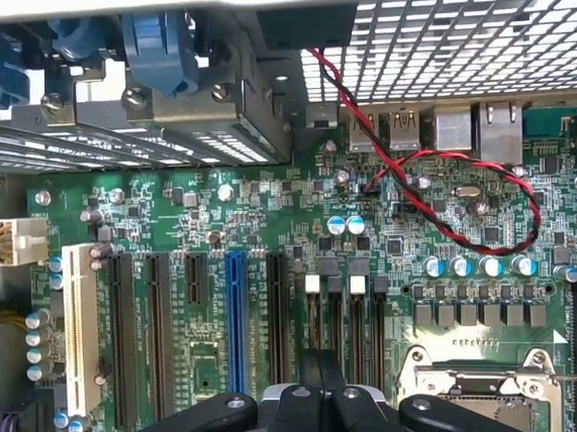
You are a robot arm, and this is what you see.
> Determine whether the spot at pixel x=15, y=197 is positioned farther from the camera than the spot at pixel x=0, y=132.
Yes
> What's the spatial distance between the spot at pixel x=368, y=298 and the spot at pixel x=356, y=277 in cm?
2.2 cm
> Range to the spot at pixel x=68, y=392 in cm?
19.8 cm
> What distance is the spot at pixel x=368, y=298 from the camera at in cm?
19.5 cm
> Report the point-to-point distance between the spot at pixel x=341, y=330 and the spot at pixel x=15, y=197. Use cm.
18.6 cm
